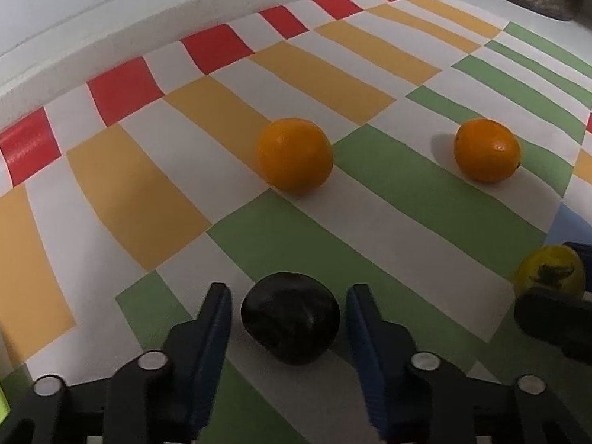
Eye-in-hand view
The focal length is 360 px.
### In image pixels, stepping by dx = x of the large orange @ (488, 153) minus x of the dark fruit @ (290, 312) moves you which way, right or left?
right

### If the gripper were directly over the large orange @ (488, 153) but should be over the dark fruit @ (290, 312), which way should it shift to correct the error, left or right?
left

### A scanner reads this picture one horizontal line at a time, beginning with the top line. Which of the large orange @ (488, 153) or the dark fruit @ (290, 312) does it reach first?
the large orange

